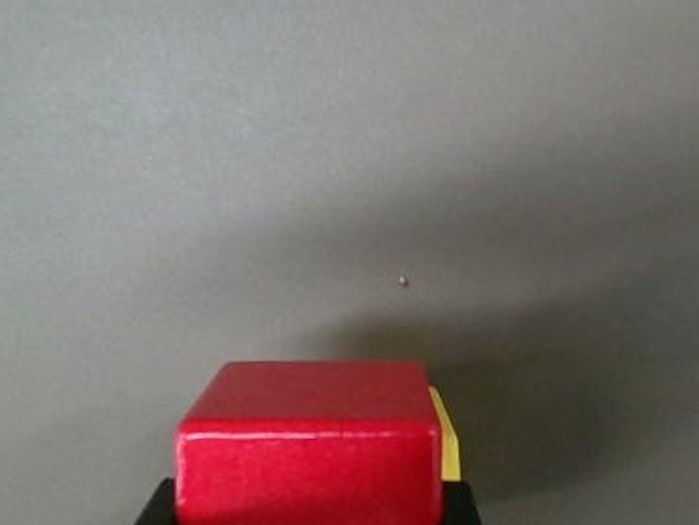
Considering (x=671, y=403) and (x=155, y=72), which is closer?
(x=155, y=72)

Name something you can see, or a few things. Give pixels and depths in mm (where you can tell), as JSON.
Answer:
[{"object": "yellow cube", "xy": [448, 435]}, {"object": "deep red cube", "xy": [303, 509], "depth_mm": 138}]

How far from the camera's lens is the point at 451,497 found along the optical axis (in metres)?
0.149

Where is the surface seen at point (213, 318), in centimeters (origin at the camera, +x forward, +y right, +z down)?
(26.2, -4.9, 2.0)

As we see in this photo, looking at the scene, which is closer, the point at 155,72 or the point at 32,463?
the point at 155,72

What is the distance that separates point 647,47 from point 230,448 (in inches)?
7.89

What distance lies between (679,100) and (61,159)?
216 mm

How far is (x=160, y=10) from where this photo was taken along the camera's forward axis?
0.800ft

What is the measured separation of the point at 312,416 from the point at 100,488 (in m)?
0.166

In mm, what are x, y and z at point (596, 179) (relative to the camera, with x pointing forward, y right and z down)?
(255, 87, -29)

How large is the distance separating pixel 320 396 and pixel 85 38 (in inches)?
6.34

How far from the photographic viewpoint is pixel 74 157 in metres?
0.252

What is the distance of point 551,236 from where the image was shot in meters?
0.258

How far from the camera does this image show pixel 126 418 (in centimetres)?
26.7

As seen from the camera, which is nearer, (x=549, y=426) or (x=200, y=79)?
(x=200, y=79)

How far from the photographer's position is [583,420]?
26.9 centimetres

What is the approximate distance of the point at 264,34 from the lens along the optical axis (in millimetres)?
246

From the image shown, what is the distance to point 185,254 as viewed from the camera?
0.258 m
